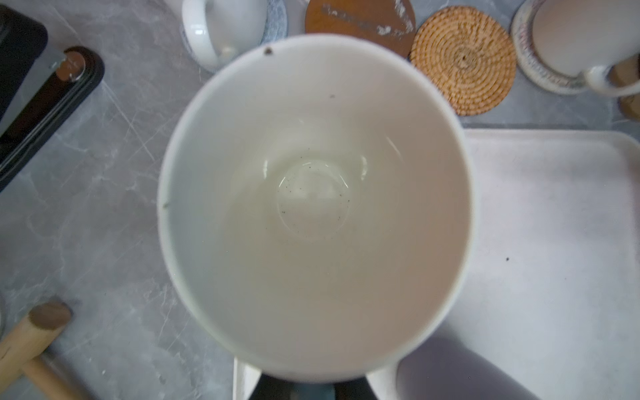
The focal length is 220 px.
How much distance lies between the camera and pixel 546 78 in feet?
0.731

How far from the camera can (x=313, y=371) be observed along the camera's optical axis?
0.062 m

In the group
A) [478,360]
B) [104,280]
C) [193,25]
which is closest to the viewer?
[193,25]

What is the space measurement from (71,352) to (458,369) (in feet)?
1.064

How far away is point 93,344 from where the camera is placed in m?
0.205

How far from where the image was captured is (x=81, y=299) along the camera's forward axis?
0.208 m

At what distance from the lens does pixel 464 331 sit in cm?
20.5

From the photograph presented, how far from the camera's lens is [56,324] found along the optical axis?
19.0 centimetres

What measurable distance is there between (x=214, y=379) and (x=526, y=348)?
285mm

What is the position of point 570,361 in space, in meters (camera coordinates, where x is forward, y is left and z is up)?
(0.203, -0.234, -0.140)

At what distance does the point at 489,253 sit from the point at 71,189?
40.4cm

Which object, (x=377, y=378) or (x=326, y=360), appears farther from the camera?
(x=377, y=378)

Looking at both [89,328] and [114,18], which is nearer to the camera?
[89,328]

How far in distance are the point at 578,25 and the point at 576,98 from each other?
0.073 m

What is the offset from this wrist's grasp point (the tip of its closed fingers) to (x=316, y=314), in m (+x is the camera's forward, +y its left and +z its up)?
(-0.011, -0.002, 0.010)

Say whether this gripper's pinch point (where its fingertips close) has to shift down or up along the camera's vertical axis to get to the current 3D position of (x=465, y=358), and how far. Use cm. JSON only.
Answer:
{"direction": "down", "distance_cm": 6.1}

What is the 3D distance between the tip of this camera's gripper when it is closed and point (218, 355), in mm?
163

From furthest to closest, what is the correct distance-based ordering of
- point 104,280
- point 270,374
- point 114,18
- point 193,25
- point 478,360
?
1. point 114,18
2. point 104,280
3. point 478,360
4. point 193,25
5. point 270,374

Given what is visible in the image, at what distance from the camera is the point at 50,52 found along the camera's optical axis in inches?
7.51

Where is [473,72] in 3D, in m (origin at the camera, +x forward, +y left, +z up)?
(0.225, -0.162, 0.116)

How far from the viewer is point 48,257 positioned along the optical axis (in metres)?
0.211

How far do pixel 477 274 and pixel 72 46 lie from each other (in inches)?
17.80

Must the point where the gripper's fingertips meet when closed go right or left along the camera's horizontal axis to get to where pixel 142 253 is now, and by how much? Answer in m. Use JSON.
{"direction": "left", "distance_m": 0.159}

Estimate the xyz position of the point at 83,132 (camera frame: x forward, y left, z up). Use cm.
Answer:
(22.1, 22.5, 5.8)

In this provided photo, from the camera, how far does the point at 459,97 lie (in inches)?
8.73

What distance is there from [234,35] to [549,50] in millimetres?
289

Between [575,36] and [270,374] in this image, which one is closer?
[270,374]
